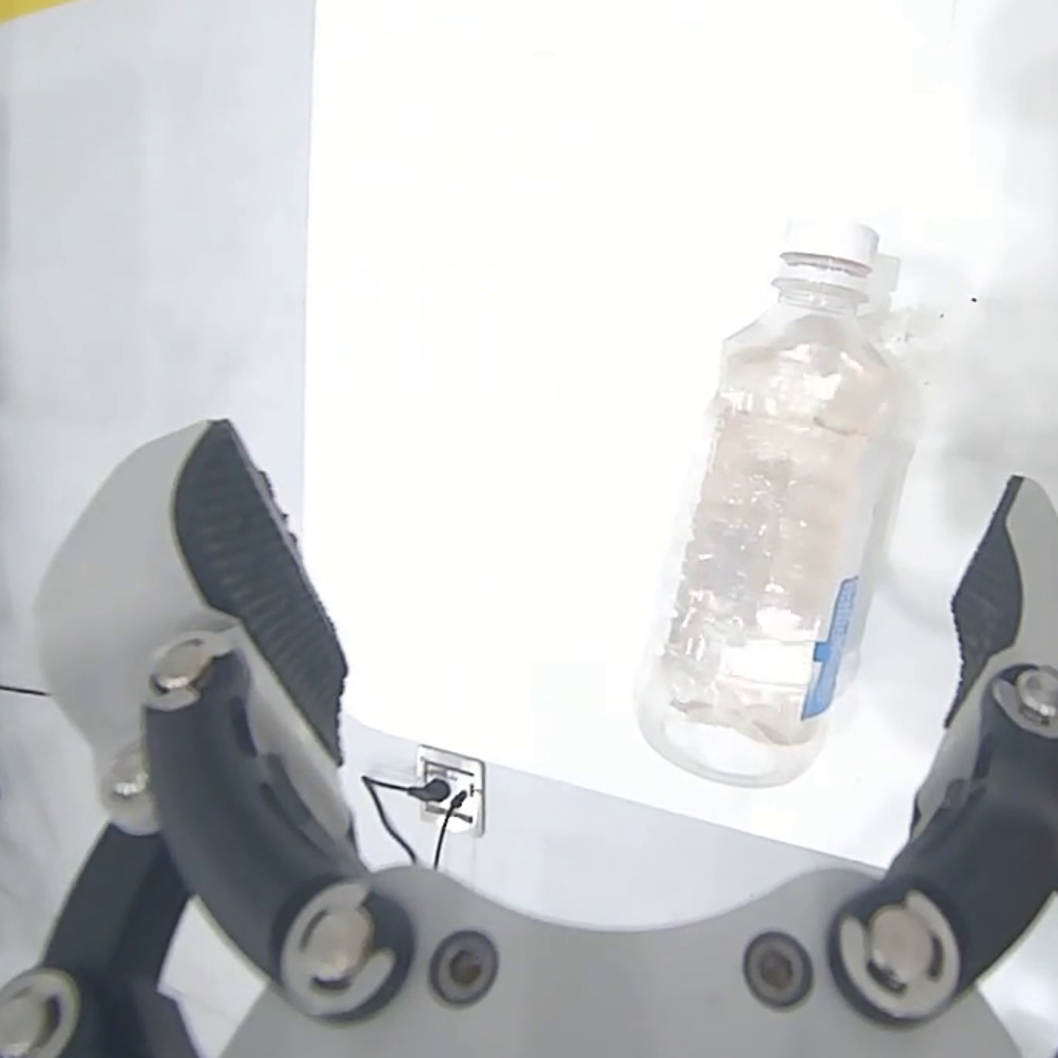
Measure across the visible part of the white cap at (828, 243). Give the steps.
Real span ≈ 2.8 cm
Edge pixels: (785, 236), (876, 251)
Span in the image = √((876 - 785)² + (251 - 236)²) = 92 px
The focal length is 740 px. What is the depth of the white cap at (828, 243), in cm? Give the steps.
Depth = focal length × real span / span in the image = 740 × 2.8 / 92 = 22.5 cm
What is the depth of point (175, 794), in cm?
6.8
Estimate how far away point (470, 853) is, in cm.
107.3
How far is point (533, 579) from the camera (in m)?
0.320
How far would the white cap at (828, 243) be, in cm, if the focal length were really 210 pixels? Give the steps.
Depth = focal length × real span / span in the image = 210 × 2.8 / 92 = 6.4 cm
